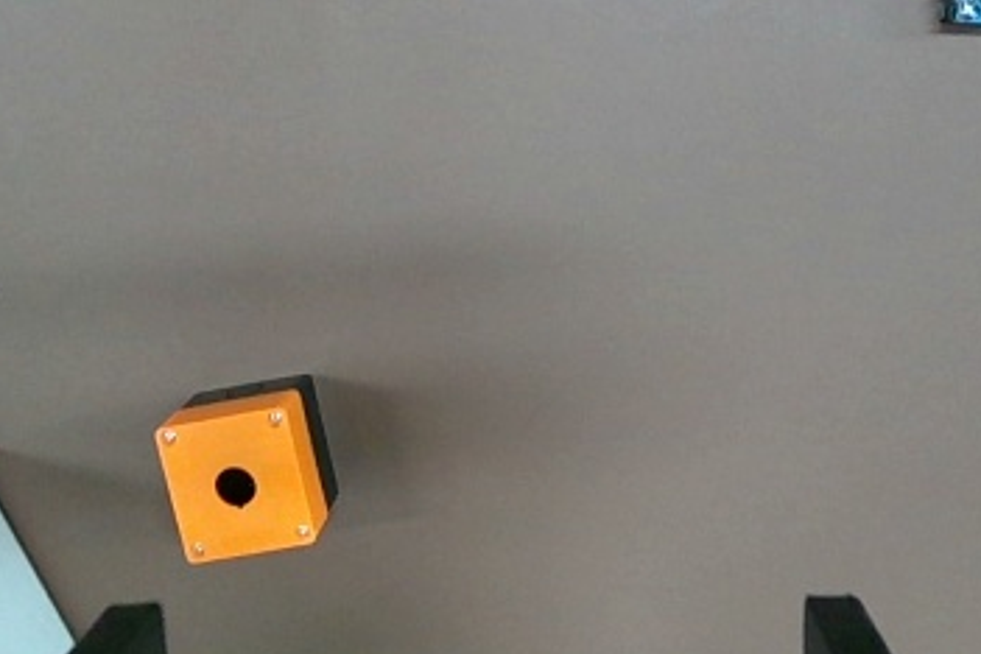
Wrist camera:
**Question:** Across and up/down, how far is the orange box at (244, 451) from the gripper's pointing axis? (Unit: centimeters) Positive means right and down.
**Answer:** -15.0, 10.6

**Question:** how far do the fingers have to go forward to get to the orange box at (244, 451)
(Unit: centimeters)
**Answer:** 39.8

